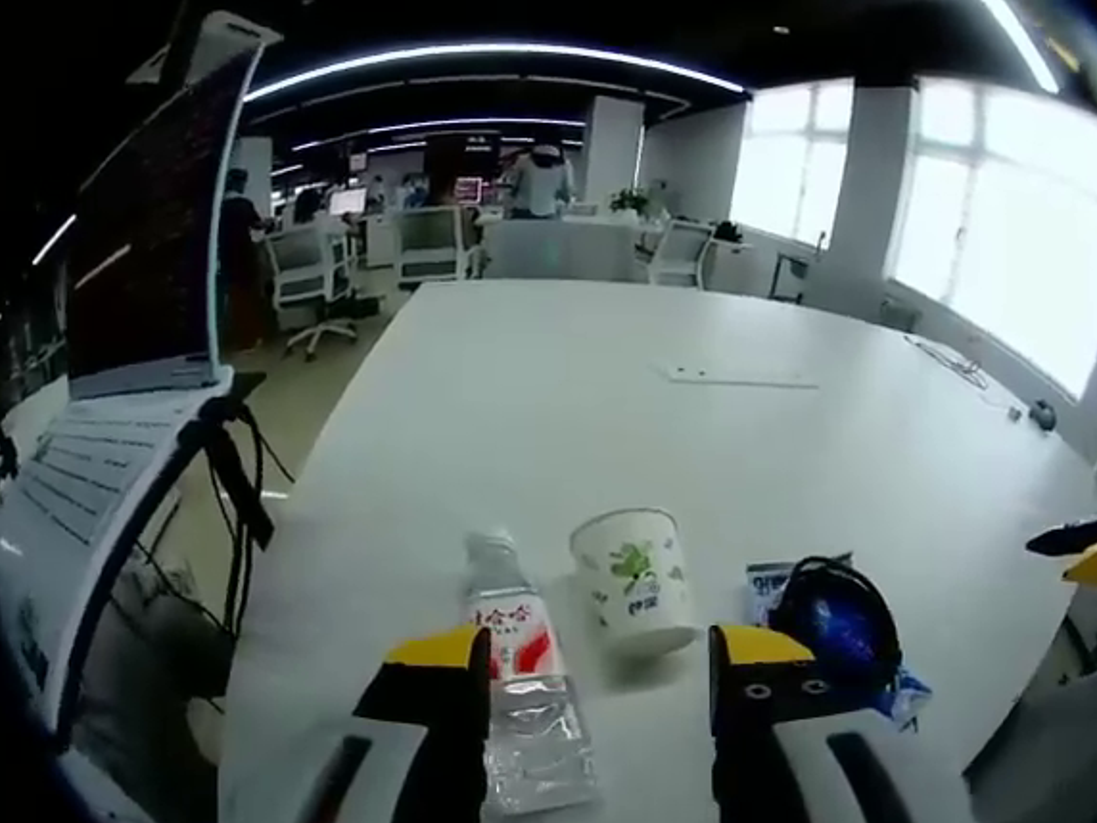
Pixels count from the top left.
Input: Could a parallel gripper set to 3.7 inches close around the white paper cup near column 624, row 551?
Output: yes
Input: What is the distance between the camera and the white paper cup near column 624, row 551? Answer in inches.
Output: 9.0 inches
